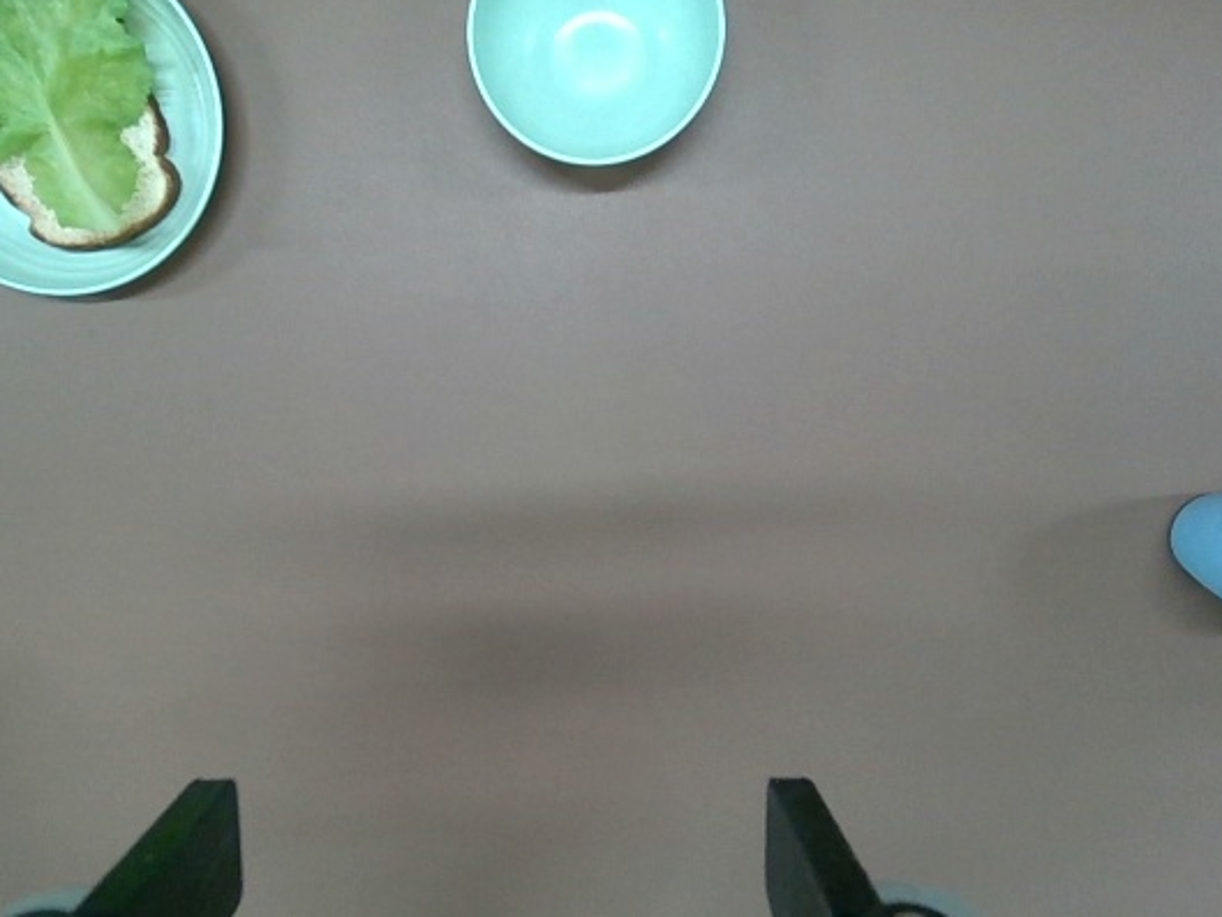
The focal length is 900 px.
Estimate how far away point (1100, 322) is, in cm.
53.6
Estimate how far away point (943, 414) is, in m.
0.546
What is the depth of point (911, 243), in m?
0.530
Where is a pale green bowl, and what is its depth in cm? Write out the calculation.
Location: (597, 1)
Edges: (467, 31), (724, 31)
Size in the image = 724 - 467 = 257 px
Physical size ≈ 13.6 cm
Depth = focal length × physical size / size in the image = 900 × 13.6 / 257 = 47.6 cm
